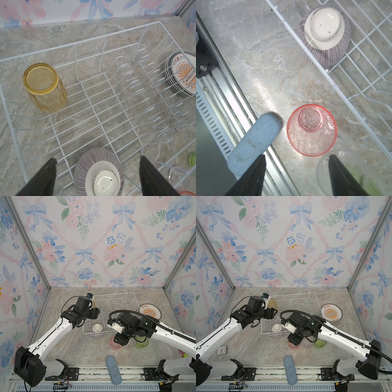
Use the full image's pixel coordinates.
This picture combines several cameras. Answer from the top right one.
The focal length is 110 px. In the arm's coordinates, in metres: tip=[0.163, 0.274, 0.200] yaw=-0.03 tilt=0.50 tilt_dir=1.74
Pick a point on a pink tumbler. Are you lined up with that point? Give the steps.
Pink tumbler: at (311, 130)
Going straight down, the gripper lands at: (303, 121)
Gap right in the image ≈ 0.020 m
Gap up in the image ≈ -0.021 m
Image right, in the arm's axes = (cos(yaw), sin(yaw)) = (cos(-0.03), sin(-0.03)) = (1.000, -0.030)
Image up, in the arm's axes = (-sin(yaw), cos(yaw)) = (0.030, 1.000)
Move = gap right · image right + gap up · image up = 0.020 · (1.000, -0.030) + (-0.021) · (0.030, 1.000) = (0.019, -0.022) m
Goal = tip + move = (0.163, 0.274) + (0.019, -0.022) = (0.182, 0.252) m
Length of the move = √(0.019² + (-0.022)²) = 0.029 m
Lined up (within 0.02 m)? 0.029 ≥ 0.02, so no
